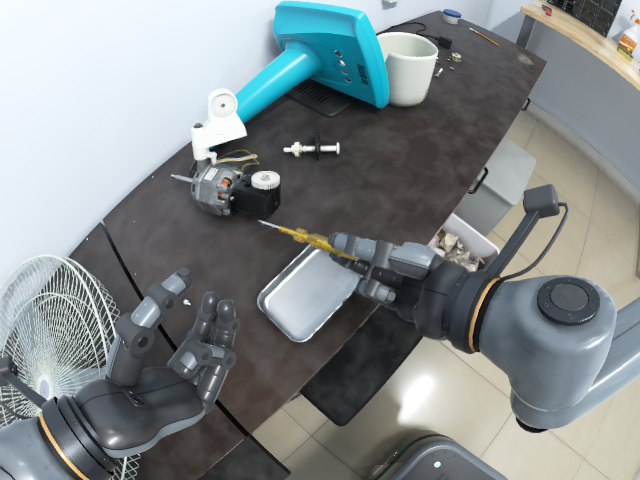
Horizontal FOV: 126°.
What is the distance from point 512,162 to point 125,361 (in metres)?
1.33

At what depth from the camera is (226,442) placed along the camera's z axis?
30.6 cm

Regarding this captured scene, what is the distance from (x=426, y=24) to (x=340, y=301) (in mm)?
1019

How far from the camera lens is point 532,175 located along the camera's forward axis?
1381mm

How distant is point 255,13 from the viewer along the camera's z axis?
46.2 cm

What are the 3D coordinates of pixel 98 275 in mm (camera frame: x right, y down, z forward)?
(-411, 66, 427)

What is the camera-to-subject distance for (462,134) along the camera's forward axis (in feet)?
1.71

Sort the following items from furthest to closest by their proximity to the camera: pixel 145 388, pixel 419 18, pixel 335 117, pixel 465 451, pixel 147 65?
1. pixel 419 18
2. pixel 465 451
3. pixel 335 117
4. pixel 147 65
5. pixel 145 388

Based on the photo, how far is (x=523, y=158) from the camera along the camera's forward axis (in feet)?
3.32

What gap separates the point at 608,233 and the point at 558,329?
197.8cm

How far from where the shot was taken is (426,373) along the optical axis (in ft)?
3.24

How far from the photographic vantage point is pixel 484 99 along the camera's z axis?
57.9 centimetres

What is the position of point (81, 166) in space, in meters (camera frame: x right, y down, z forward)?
(-0.438, -0.135, 0.394)

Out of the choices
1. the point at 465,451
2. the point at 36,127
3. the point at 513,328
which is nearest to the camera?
the point at 513,328

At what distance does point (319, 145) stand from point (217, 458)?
51.9cm

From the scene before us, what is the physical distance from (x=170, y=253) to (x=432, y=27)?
1071 mm

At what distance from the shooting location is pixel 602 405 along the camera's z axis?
76.8 centimetres

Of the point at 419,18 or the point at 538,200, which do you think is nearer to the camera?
the point at 538,200

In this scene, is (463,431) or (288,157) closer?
(288,157)

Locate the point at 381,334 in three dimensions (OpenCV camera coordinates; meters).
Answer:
(0.143, 0.220, 0.643)

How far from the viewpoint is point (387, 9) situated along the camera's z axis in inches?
28.25

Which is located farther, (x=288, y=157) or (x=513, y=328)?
(x=288, y=157)

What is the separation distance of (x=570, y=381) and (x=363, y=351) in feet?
1.80
